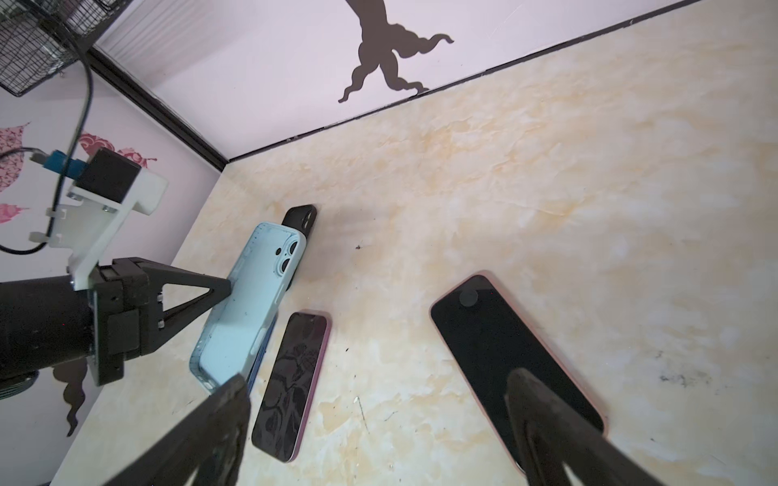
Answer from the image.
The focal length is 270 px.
The gripper, to aim squarely at the dark phone at (276,434), must move in the image down.
The axial distance from the jaws to the dark phone at (276,434) is 118mm.
Only counting the approach direction, the case at (239,325) is forward of the fingertip plane by 132mm.
In the photo, the case at (239,325) is found to the left of the gripper.
Aligning the TCP with the dark phone at (276,434) requires a shift to the left.
